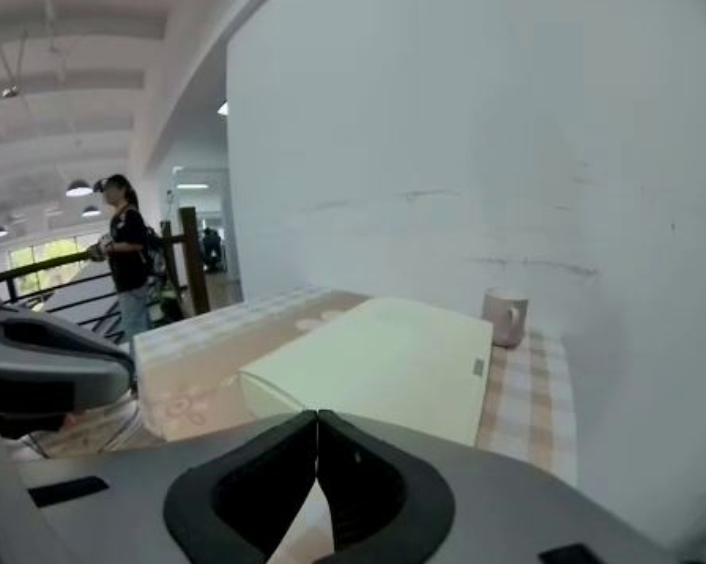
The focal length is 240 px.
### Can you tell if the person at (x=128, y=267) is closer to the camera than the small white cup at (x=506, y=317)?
no

